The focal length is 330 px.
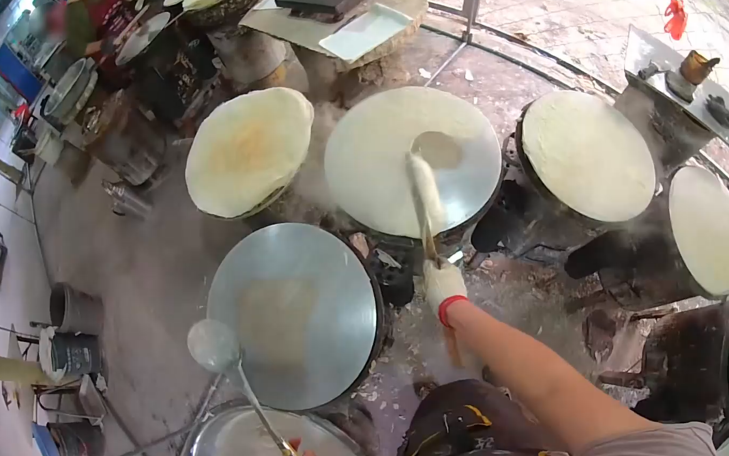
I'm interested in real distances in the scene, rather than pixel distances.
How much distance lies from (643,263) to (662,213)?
17.5 centimetres

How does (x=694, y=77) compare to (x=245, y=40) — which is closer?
(x=694, y=77)

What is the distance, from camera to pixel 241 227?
1683 mm

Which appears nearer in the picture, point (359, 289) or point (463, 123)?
point (359, 289)

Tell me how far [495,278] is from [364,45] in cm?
111.8

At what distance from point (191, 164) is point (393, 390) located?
1.173 m

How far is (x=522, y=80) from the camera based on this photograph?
1.777 metres

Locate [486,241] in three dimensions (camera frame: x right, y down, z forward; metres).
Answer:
(0.431, 0.046, 1.115)

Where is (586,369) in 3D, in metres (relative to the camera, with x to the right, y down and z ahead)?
(1.016, 0.674, 1.180)

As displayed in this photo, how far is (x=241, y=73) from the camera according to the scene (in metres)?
1.749

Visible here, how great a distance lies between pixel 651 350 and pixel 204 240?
86.21 inches

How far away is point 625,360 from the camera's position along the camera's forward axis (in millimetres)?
1156

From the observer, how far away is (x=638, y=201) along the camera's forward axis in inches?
23.13

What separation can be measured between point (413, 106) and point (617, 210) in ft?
1.804

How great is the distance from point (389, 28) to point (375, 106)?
45.2 cm

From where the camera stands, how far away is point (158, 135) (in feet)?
5.955

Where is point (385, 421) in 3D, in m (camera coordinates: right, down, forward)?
(0.059, 0.837, 1.254)

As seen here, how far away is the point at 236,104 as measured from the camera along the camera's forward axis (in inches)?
32.87

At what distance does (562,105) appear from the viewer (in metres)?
0.718

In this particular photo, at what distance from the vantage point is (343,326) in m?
0.614
